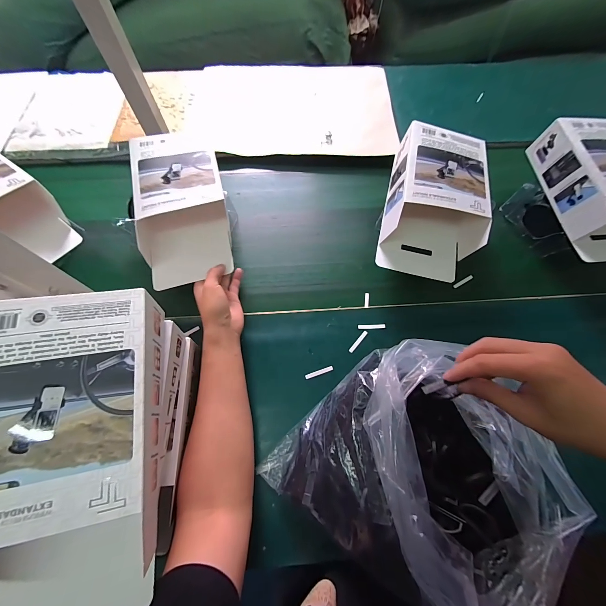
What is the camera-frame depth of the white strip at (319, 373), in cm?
43.5
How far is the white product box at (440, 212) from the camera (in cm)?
46.2
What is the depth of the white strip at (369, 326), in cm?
46.6
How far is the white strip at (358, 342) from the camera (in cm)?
45.6
